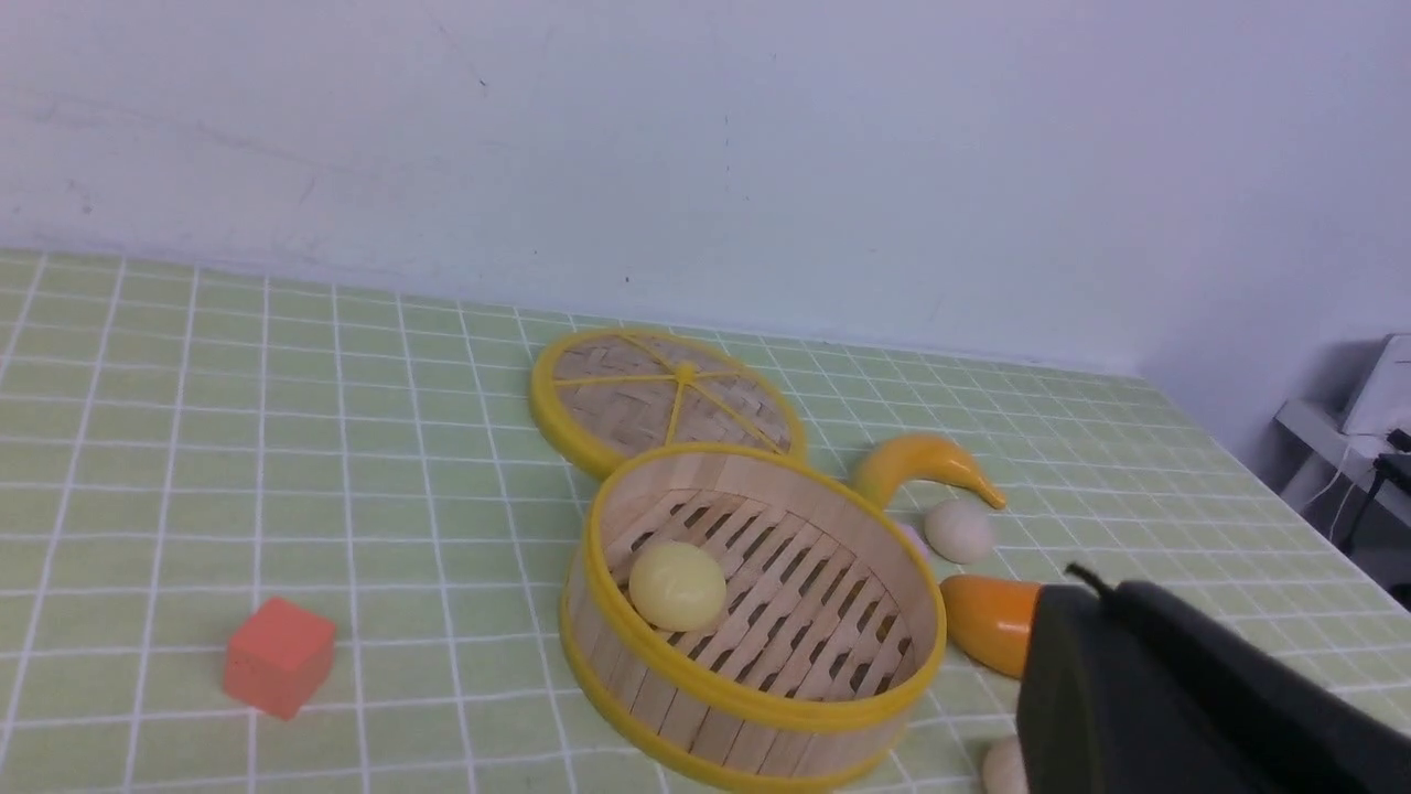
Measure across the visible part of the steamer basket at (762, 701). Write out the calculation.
Real span: about 19.4 cm
Edge pixels: (585, 537), (912, 706)
Apparent span = sqrt((912 - 585)^2 + (706 - 537)^2) = 368 px
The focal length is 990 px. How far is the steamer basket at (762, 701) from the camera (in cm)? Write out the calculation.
Distance = focal length * real span / apparent span = 990 * 19.4 / 368 = 52.2 cm
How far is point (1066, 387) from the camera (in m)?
1.15
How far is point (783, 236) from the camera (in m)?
0.91
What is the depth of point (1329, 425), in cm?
129.6
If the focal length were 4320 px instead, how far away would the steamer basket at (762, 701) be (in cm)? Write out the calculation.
Distance = focal length * real span / apparent span = 4320 * 19.4 / 368 = 227.7 cm
